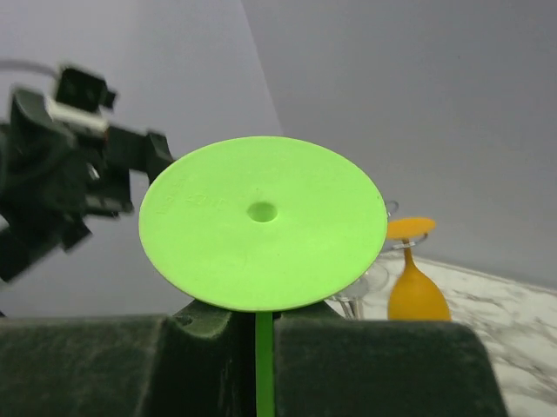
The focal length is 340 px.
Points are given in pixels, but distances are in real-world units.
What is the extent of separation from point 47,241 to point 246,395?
374 mm

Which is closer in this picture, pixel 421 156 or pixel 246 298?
pixel 246 298

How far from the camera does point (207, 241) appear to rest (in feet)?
0.294

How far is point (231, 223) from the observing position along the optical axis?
9.4 centimetres

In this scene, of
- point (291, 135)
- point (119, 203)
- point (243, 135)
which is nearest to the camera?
point (119, 203)

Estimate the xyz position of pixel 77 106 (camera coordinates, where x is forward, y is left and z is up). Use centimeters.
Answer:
(34.0, 20.5, 10.5)

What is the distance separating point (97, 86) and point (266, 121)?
2.405 ft

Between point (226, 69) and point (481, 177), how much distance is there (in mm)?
698

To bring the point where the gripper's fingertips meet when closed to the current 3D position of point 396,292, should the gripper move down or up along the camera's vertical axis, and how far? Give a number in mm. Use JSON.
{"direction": "down", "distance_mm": 87}

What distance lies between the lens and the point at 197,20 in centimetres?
87.8

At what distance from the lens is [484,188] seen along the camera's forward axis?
2.337 feet

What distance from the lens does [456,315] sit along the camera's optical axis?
0.709 m

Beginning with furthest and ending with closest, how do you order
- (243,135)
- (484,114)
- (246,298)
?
(243,135) → (484,114) → (246,298)

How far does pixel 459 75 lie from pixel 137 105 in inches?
27.61

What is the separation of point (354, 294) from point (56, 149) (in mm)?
291

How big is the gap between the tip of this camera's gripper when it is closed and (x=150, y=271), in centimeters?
79.9

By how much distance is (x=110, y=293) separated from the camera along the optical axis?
811mm

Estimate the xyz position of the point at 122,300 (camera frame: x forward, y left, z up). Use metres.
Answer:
(0.829, 0.389, -0.219)

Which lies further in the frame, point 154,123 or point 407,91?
point 154,123

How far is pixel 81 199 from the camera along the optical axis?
293 millimetres

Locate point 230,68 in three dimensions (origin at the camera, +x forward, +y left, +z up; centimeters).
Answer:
(95.2, 14.3, 40.1)

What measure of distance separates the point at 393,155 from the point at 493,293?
1.248 feet

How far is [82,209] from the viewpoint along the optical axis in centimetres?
29.5

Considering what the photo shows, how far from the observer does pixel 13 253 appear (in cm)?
36.5

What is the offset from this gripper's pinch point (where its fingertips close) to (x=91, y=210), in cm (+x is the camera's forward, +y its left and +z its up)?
(15.4, 16.4, 2.0)

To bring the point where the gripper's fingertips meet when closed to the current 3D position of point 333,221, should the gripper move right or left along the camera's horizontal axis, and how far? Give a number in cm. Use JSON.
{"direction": "right", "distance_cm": 2.1}

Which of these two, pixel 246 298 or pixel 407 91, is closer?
pixel 246 298
